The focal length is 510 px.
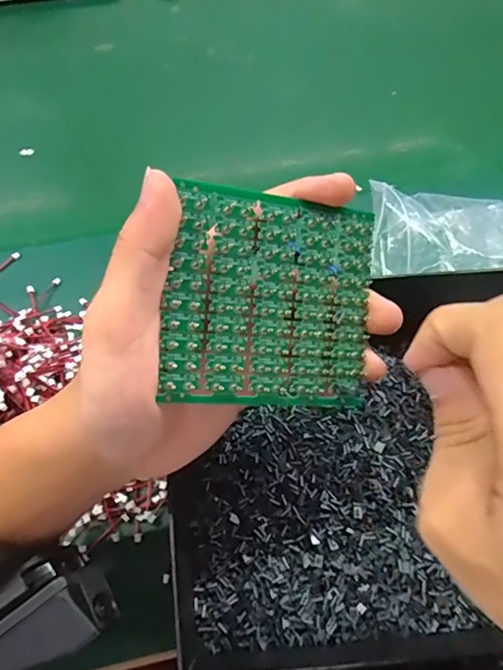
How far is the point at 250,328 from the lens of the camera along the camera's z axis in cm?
19.8

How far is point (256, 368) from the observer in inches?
7.83

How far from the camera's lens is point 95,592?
8.41 inches

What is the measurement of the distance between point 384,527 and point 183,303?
0.170 m

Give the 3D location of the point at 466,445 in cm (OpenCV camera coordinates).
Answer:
(6.9, 3.5, 16.2)

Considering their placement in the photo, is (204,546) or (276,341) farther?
(204,546)

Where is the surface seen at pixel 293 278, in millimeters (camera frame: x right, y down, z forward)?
(17, -23, 204)

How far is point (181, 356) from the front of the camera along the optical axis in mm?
187

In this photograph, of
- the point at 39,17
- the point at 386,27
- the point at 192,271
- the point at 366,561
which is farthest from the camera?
the point at 386,27

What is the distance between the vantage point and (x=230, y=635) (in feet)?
0.847

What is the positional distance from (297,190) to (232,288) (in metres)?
0.048

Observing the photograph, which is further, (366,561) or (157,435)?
(366,561)

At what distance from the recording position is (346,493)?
0.899 ft

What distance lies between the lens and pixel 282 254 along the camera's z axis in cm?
20.2

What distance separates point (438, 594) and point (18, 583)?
201 millimetres

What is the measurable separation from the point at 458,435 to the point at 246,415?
0.154 m

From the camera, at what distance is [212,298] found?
0.192m

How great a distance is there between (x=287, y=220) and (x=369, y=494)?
15.9 centimetres

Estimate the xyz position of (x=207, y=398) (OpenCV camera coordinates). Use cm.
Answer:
(-1.7, 2.4, 19.2)

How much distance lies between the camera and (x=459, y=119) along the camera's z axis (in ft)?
2.962

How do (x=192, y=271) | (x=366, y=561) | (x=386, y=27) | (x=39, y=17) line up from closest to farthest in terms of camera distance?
(x=192, y=271)
(x=366, y=561)
(x=39, y=17)
(x=386, y=27)

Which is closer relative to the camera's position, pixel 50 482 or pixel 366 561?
pixel 50 482

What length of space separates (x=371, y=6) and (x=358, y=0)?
26 mm
